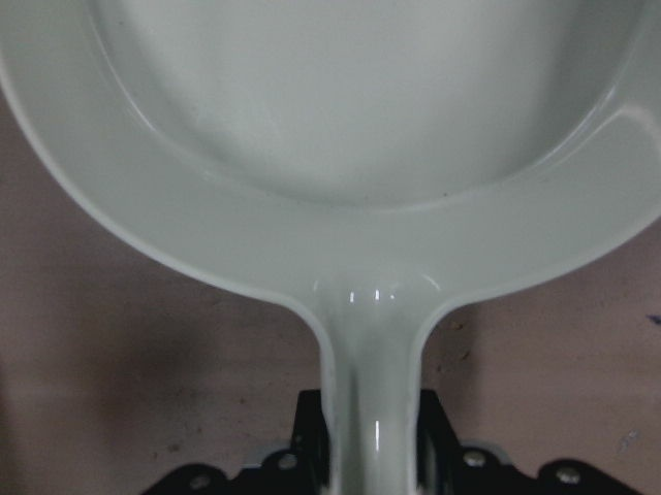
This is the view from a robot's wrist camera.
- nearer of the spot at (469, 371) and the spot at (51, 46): The spot at (51, 46).
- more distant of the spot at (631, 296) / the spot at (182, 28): The spot at (631, 296).
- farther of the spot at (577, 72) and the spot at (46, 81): The spot at (577, 72).
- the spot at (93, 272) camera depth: 203 mm.
